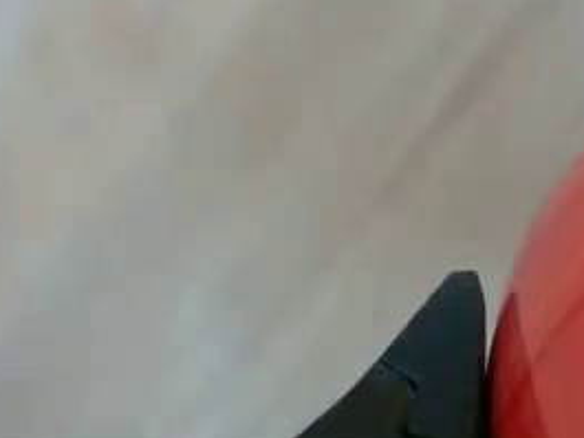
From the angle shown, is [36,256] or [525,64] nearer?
[525,64]

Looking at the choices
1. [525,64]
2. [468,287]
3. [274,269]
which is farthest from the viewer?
[274,269]

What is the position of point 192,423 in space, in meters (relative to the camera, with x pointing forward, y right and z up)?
(0.246, -0.030, -0.066)

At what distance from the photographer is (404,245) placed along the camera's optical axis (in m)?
0.228

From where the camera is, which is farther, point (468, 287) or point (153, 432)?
point (153, 432)

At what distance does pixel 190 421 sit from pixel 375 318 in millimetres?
69

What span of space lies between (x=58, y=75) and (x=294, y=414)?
0.129 metres

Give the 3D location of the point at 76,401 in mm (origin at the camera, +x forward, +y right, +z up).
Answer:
(250, -67, -58)

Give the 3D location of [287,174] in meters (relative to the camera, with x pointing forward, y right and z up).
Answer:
(0.230, -0.001, 0.014)

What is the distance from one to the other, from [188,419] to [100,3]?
134mm

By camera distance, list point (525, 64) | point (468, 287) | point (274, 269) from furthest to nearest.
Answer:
1. point (274, 269)
2. point (525, 64)
3. point (468, 287)

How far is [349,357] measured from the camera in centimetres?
23.5

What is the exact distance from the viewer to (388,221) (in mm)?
227

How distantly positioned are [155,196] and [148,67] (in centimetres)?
4.0

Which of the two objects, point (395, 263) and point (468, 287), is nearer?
point (468, 287)

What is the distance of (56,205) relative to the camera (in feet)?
0.792

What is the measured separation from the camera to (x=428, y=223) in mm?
225

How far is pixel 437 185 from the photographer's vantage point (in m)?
0.223

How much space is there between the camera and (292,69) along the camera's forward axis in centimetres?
22.5

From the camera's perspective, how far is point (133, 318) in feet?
0.798

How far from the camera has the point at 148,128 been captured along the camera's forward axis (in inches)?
9.20

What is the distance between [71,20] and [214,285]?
92mm

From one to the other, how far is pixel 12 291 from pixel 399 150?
0.129 meters
